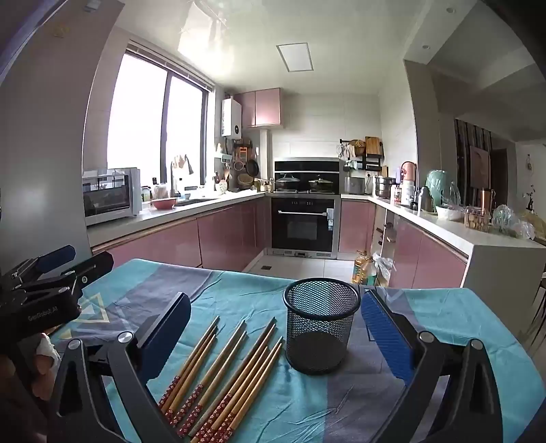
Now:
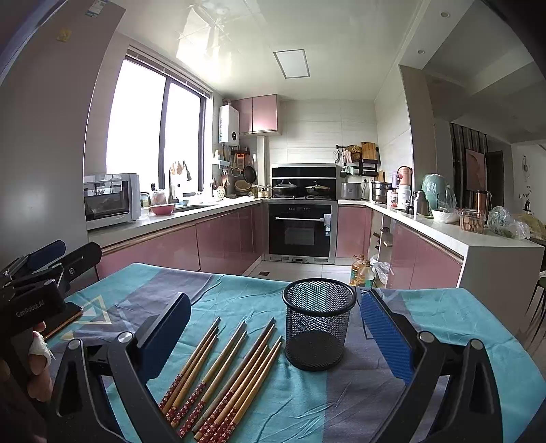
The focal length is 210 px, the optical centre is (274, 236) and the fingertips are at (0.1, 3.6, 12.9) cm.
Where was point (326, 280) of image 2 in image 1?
[329, 280]
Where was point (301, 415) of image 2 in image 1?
[300, 421]
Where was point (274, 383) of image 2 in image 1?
[274, 387]
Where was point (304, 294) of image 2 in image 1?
[307, 294]
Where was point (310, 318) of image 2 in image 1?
[312, 322]
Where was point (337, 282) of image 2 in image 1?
[340, 282]
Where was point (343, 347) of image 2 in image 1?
[345, 350]
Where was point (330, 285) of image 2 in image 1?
[334, 285]
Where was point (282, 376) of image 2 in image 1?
[281, 379]
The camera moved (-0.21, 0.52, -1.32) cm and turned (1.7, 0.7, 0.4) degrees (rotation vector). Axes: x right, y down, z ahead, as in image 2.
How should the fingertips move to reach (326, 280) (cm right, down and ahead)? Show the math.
Same point in image 1: (329, 280)
Lens distortion: small
With the camera's turn undone = (329, 280) rotated by (-1.7, -0.7, -0.4) degrees = (327, 286)
Parallax in y = 286 - 280 = 6 px, too small to triangulate
Estimated depth ≈ 27.0 cm
Right of the camera ≈ 6.9 cm
Down from the camera ≈ 6.0 cm
Offset = (right, down, depth) - fingertips = (6.9, 6.0, 27.0) - (0.1, 3.6, 12.9) = (6.8, 2.4, 14.1) cm
Between the fingers? no
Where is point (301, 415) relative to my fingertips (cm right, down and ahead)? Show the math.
Same point in image 1: (300, 421)
Lens distortion: too large to triangulate
Estimated depth ≈ 15.5 cm
Right of the camera ≈ 2.7 cm
Down from the camera ≈ 18.4 cm
Offset = (right, down, depth) - fingertips = (2.7, 18.4, 15.5) - (0.1, 3.6, 12.9) = (2.6, 14.8, 2.6) cm
Between the fingers? no
